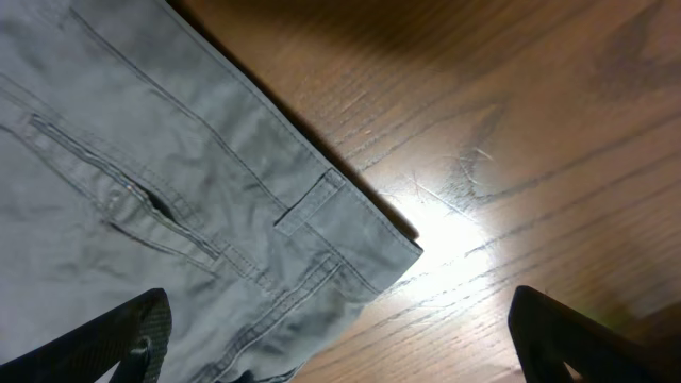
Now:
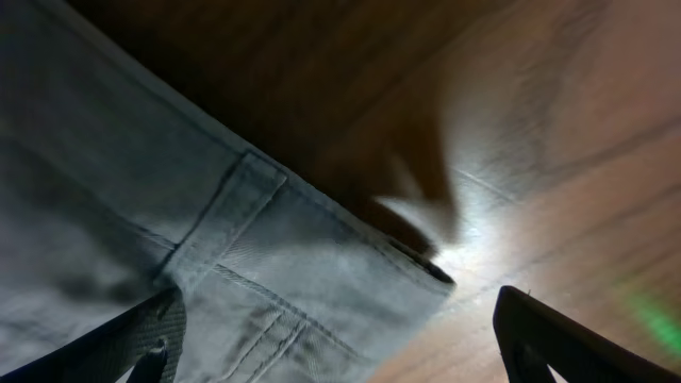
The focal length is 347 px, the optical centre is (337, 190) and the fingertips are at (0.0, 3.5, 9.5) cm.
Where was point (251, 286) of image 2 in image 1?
[319, 237]
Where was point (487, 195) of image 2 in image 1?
[445, 206]
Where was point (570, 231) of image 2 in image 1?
[493, 233]
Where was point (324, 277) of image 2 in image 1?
[355, 237]
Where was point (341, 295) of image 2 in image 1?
[363, 248]
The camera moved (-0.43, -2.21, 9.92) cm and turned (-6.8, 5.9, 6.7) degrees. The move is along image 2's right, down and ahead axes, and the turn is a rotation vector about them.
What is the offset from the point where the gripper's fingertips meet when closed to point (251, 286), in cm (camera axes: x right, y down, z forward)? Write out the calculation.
Match in image 1: (319, 237)
Lens distortion: small
Without the rotation = (319, 237) rotated by (6.8, -5.9, -6.7) degrees = (286, 200)
Shift in y = 200 - 286 = -86 px
Pixels from centre = 200 - 190 = 10 px
Depth = (focal length · move down - pixels from centre · move ahead) / shift = (347 · (-2.21) - 10 · 9.92) / (-86) = (-766.87 - 99.2) / (-86) = -866.07 / (-86) = 10.1 cm
Right of the camera = (x - centre x) · depth / focal length = (251 - 337) · 10.1 / 347 = -2.5 cm
Down from the camera = (y - centre y) · depth / focal length = (286 - 190) · 10.1 / 347 = 2.8 cm
From the fingertips = (right, down, depth) - fingertips = (-2.5, 2.8, 10.1) - (0.0, 3.5, 9.5) = (-2.5, -0.7, 0.6) cm
Between the fingers? maybe
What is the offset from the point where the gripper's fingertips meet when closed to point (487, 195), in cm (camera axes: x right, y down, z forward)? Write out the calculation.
Match in image 1: (445, 206)
Lens distortion: small
Without the rotation = (445, 206) rotated by (6.8, -5.9, -6.7) degrees = (406, 155)
Shift in x = 406 - 487 = -81 px
Pixels from centre = 406 - 337 = 69 px
Depth = (focal length · move right - pixels from centre · move ahead) / shift = (347 · (-0.43) - 69 · 9.92) / (-81) = (-149.21 - 684.48) / (-81) = -833.69 / (-81) = 10.3 cm
Right of the camera = (x - centre x) · depth / focal length = (487 - 337) · 10.3 / 347 = 4.5 cm
Down from the camera = (y - centre y) · depth / focal length = (195 - 190) · 10.3 / 347 = 0.1 cm
From the fingertips = (right, down, depth) - fingertips = (4.5, 0.1, 10.3) - (0.0, 3.5, 9.5) = (4.5, -3.4, 0.8) cm
Between the fingers? no
